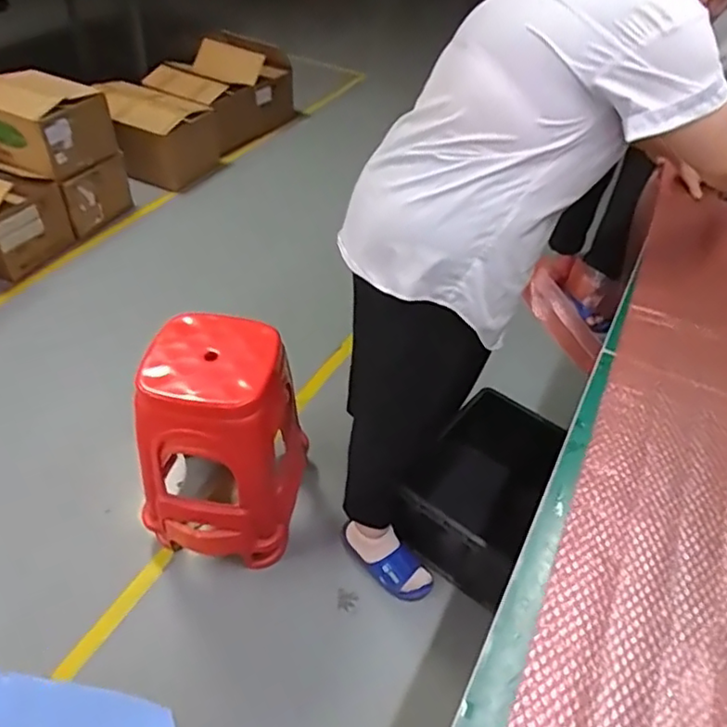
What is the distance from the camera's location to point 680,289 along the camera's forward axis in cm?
106.2

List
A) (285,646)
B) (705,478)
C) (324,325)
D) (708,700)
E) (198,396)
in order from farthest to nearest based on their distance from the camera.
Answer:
(324,325)
(285,646)
(198,396)
(705,478)
(708,700)

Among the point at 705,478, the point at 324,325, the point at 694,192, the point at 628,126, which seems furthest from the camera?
the point at 324,325

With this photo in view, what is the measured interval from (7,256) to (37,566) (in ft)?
3.52

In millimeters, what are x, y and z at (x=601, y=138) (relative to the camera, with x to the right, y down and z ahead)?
(367, -347, 940)

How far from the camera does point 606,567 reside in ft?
2.25

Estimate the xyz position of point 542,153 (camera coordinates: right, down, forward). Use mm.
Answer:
(274, -321, 931)

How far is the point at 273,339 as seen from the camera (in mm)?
1347

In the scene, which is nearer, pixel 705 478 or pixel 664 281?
pixel 705 478

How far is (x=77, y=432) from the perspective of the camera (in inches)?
69.92

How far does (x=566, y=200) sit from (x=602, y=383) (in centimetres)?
31.2

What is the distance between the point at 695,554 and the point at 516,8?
0.80 m

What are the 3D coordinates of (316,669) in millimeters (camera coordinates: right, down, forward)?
(-113, 736, 1467)

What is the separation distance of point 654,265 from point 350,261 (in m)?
0.55

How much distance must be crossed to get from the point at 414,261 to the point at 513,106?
273 mm

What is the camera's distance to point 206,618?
1.47 m

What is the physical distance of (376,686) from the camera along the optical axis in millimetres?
1450

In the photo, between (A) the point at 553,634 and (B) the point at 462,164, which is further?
(B) the point at 462,164

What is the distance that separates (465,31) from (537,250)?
1.264ft

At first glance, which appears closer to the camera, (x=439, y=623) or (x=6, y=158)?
(x=439, y=623)

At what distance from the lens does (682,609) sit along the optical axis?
65.7 centimetres

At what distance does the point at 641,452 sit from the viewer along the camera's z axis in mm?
810

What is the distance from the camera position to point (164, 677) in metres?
1.45
